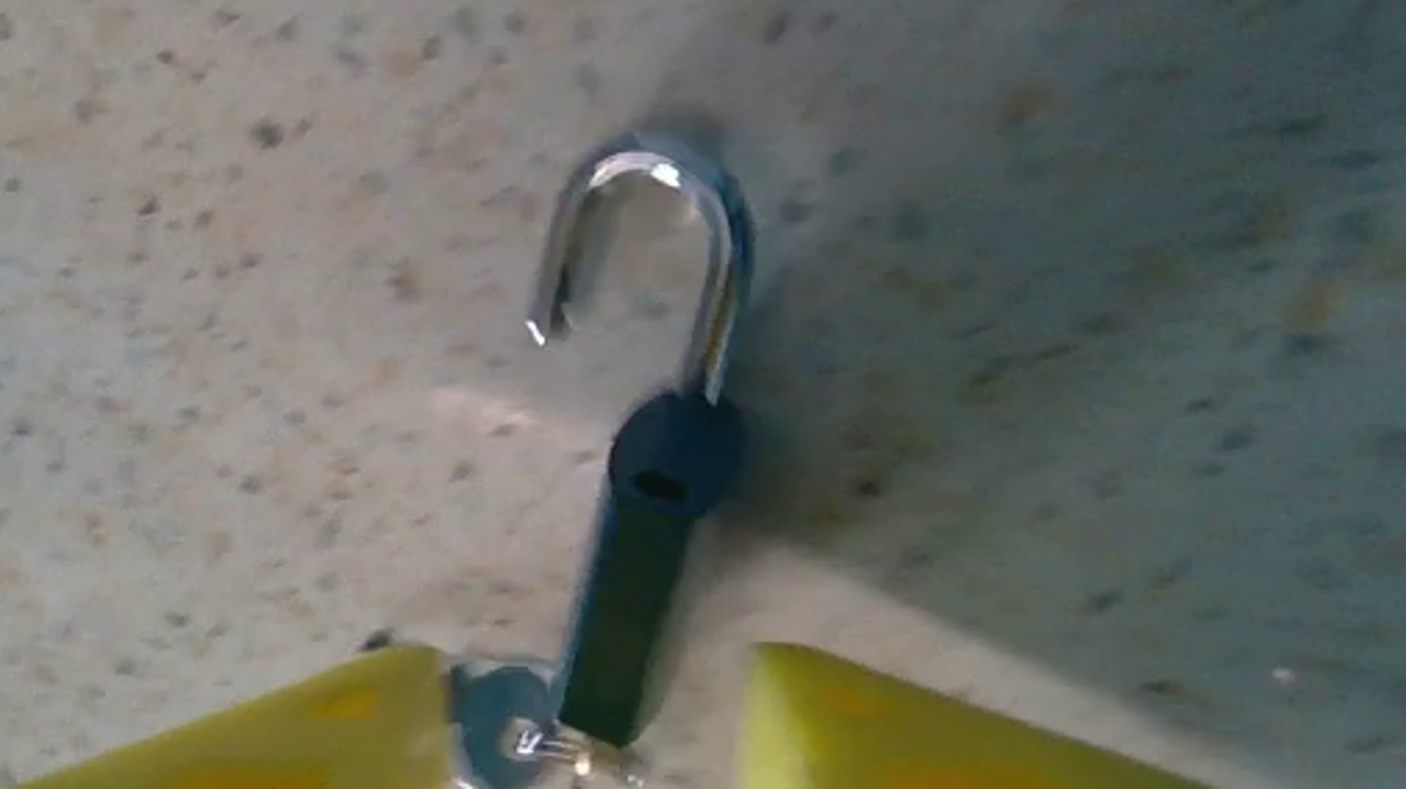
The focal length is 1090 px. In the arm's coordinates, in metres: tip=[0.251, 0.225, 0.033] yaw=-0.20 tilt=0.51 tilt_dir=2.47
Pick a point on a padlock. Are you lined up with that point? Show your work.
Padlock: at (643, 551)
Going straight down, the gripper lands at: (648, 634)
Error right in the picture ≈ -0.001 m
Error up in the picture ≈ 0.008 m
Picture right, in the arm's axes = (cos(yaw), sin(yaw)) = (cos(-0.20), sin(-0.20)) = (0.980, -0.199)
Picture up, in the arm's axes = (-sin(yaw), cos(yaw)) = (0.199, 0.980)
Move = error right · picture right + error up · picture up = -0.001 · (0.980, -0.199) + 0.008 · (0.199, 0.980) = (0.001, 0.008) m
New position = tip + move = (0.251, 0.225) + (0.001, 0.008) = (0.252, 0.233) m
Length of the move = √(0.001² + 0.008²) = 0.008 m
Lined up (within 0.02 m)? 0.008 < 0.02, so yes
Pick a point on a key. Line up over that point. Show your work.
Key: at (495, 740)
Going straight down, the gripper lands at: (648, 634)
Error right in the picture ≈ -0.025 m
Error up in the picture ≈ -0.028 m
Picture right, in the arm's axes = (cos(yaw), sin(yaw)) = (cos(-0.20), sin(-0.20)) = (0.980, -0.199)
Picture up, in the arm's axes = (-sin(yaw), cos(yaw)) = (0.199, 0.980)
Move = error right · picture right + error up · picture up = -0.025 · (0.980, -0.199) + (-0.028) · (0.199, 0.980) = (-0.030, -0.022) m
New position = tip + move = (0.251, 0.225) + (-0.030, -0.022) = (0.221, 0.203) m
Length of the move = √((-0.030)² + (-0.022)²) = 0.037 m
Already lined up (within 0.02 m)? 0.037 ≥ 0.02, so no
